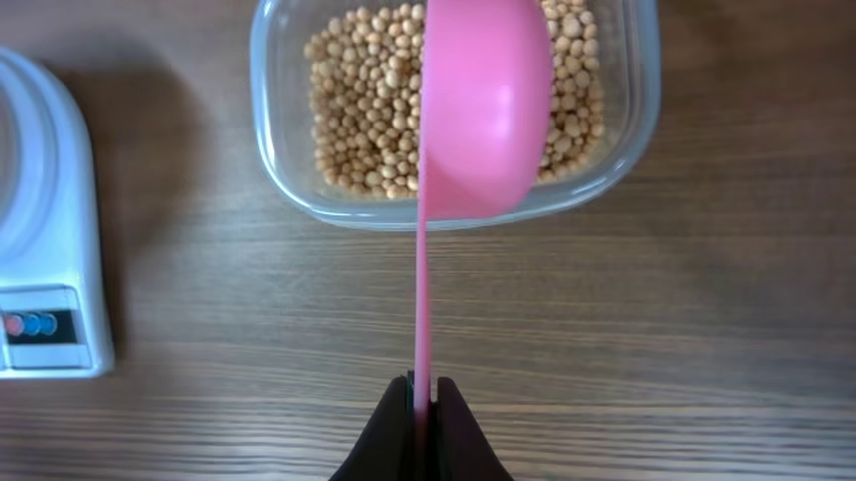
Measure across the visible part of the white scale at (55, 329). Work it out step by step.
Real size ≈ 19.6 cm
Edge pixels: (56, 79), (56, 377)
Size in the image = 377 - 79 = 298 px
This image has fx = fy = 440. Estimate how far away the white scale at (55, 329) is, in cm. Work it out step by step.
Distance = focal length · real size / size in the image = 440 · 19.6 / 298 = 28.9 cm
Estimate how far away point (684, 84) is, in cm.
21.7
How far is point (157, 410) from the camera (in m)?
0.285
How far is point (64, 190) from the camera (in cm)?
26.9
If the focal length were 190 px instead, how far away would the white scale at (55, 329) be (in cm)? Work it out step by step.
Distance = focal length · real size / size in the image = 190 · 19.6 / 298 = 12.5 cm
